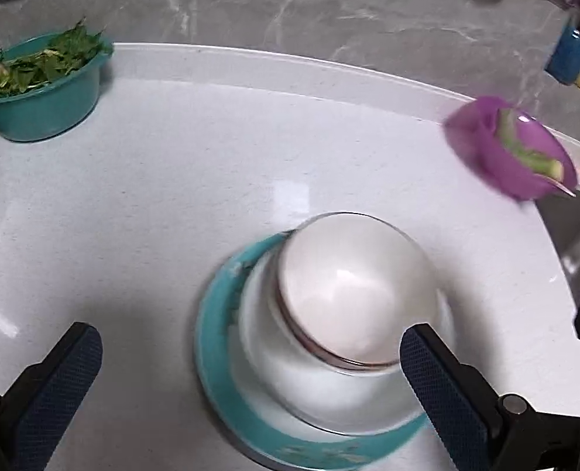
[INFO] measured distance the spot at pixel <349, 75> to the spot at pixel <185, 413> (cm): 46.9
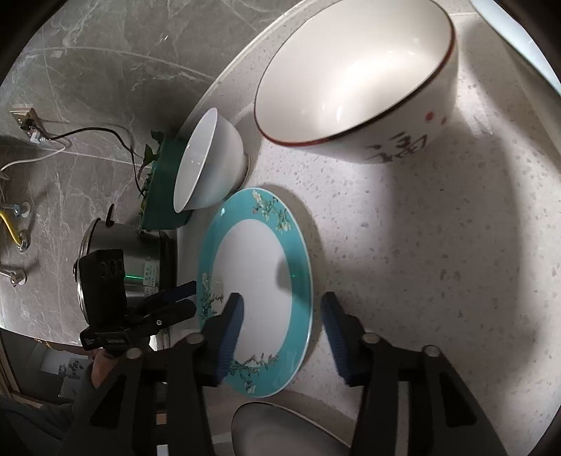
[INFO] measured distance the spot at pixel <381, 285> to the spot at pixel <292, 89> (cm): 12.7
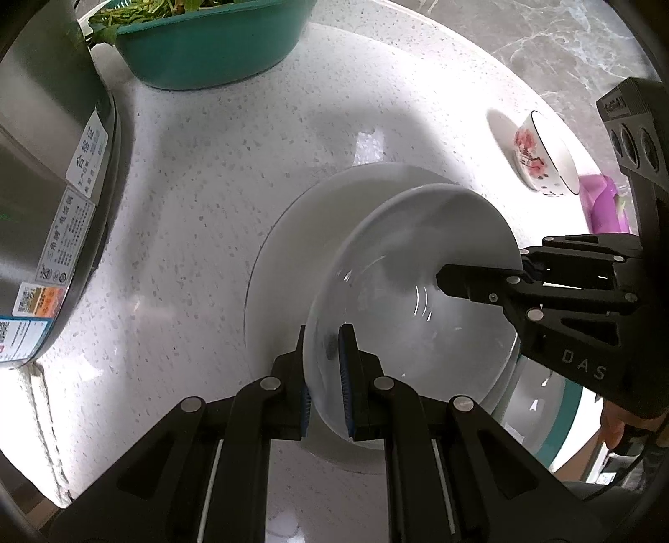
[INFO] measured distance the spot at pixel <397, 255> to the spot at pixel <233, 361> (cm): 11.8
